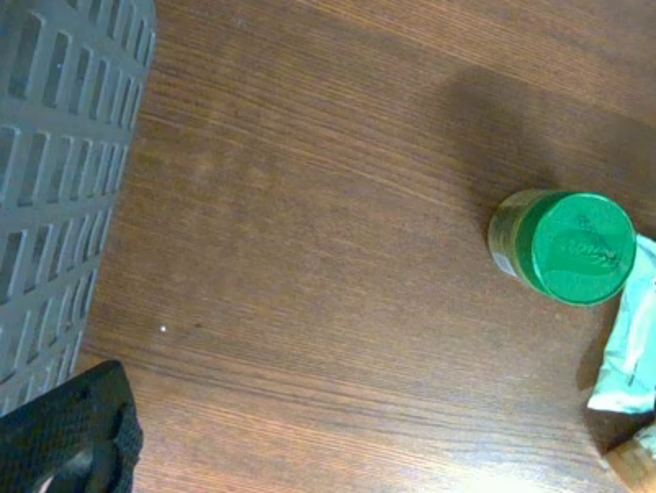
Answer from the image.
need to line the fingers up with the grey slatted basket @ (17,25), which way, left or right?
Left
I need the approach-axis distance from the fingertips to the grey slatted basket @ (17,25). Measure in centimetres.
Approximately 9.7 cm
